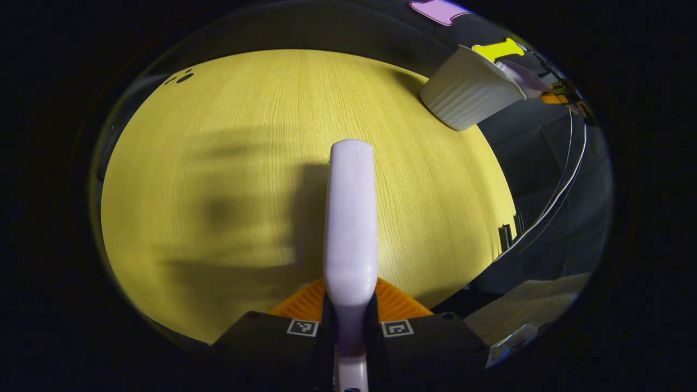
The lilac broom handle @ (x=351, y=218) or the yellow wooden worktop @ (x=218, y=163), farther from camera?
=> I think the yellow wooden worktop.
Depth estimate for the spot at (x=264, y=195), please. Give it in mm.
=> It's roughly 154 mm from the lens.
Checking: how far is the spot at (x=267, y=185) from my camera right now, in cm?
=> 15.8 cm or so.
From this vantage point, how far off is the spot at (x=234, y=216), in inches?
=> Depth: 5.4 in.
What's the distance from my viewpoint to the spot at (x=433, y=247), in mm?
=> I'd say 202 mm.
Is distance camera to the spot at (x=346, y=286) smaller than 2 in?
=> no
